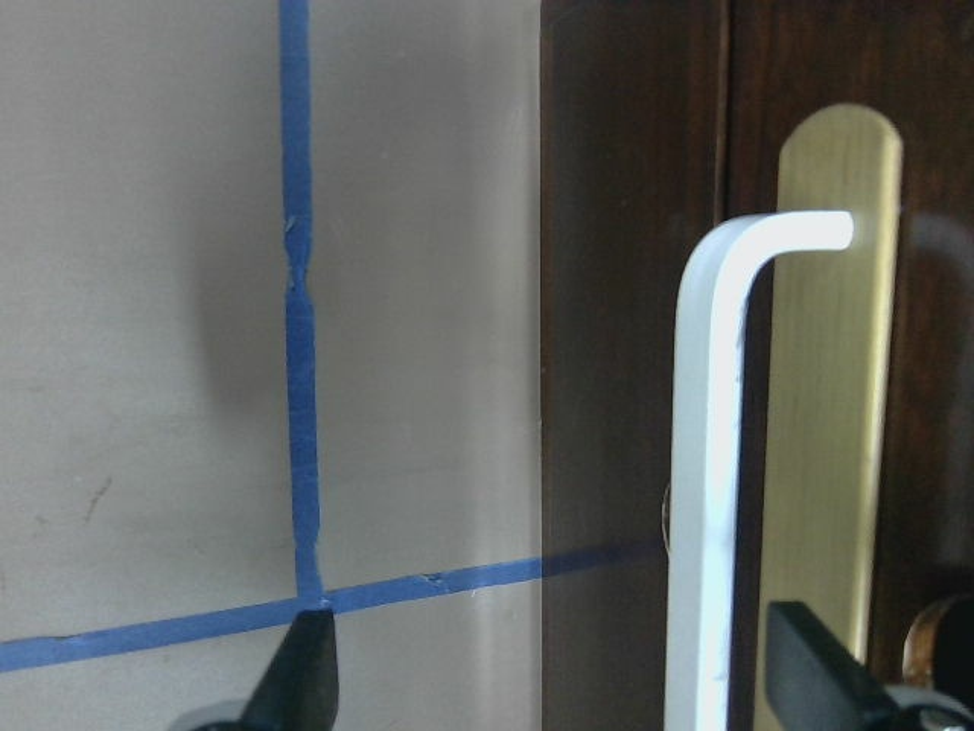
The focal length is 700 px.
Question: To tow the white handle @ (708, 456) toward the nearer side edge of the picture, do you pull it left?
Answer: no

Question: Starting at the middle of the photo, does the path to the brass plate @ (839, 351) head away from or towards the left border?
Answer: away from

Question: If this image were projected onto a see-through screen, is the brass plate @ (839, 351) on the right or left for viewers on the projector's side?
Answer: right

